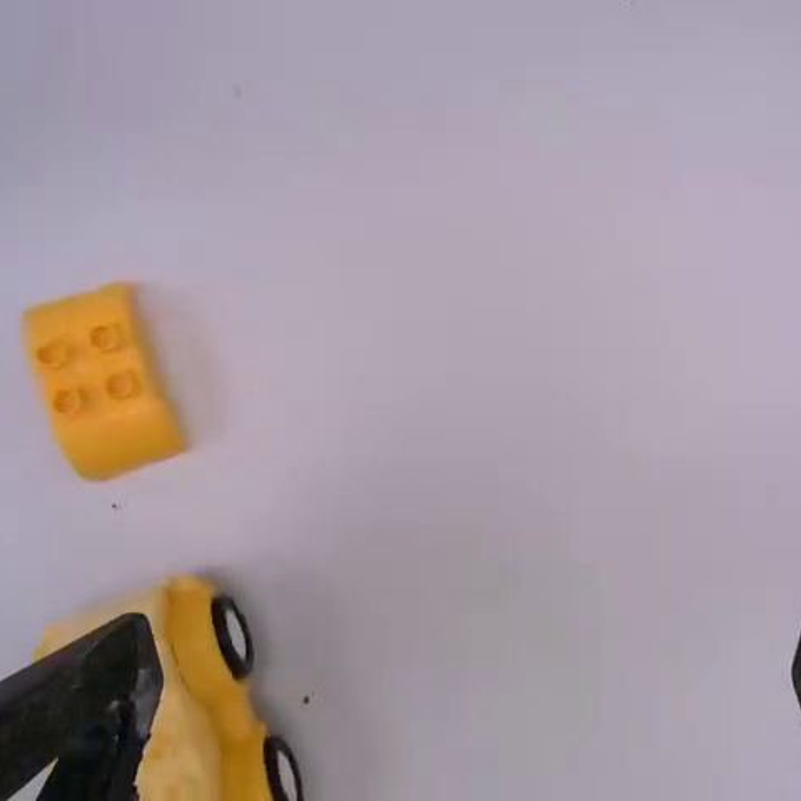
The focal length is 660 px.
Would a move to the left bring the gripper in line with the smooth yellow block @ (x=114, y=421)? yes
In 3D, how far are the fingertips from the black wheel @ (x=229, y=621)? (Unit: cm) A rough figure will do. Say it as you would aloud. thirteen centimetres
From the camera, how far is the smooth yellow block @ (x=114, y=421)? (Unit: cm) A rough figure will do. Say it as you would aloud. twenty centimetres
